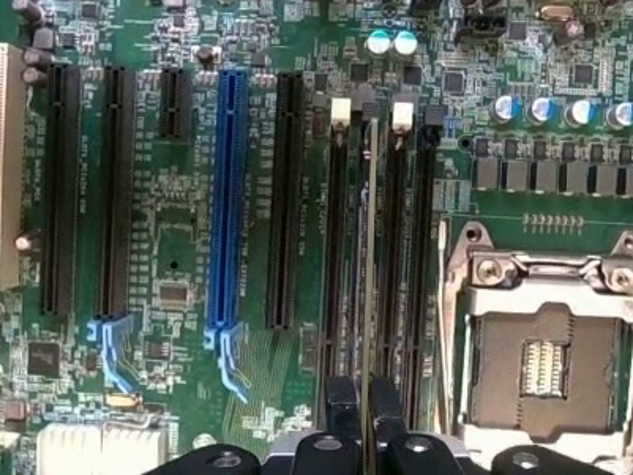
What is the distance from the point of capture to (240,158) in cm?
21.9

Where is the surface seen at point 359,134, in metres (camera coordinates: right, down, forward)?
(0.015, -0.036, 0.217)

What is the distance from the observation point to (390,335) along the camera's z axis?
0.724 feet

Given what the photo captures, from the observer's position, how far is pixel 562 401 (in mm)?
222

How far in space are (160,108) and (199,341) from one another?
85mm

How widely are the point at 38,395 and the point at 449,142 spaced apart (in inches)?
6.93

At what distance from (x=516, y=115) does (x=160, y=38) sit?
5.13 inches

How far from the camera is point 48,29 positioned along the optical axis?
0.721 ft

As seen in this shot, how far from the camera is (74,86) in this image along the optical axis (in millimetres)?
217

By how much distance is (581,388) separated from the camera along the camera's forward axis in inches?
8.74

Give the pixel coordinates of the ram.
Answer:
[368, 229]

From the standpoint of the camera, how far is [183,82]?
0.22 meters

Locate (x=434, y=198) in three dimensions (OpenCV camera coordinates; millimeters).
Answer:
(42, -14, 221)

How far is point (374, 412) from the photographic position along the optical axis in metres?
0.14

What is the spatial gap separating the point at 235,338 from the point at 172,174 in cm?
6.3
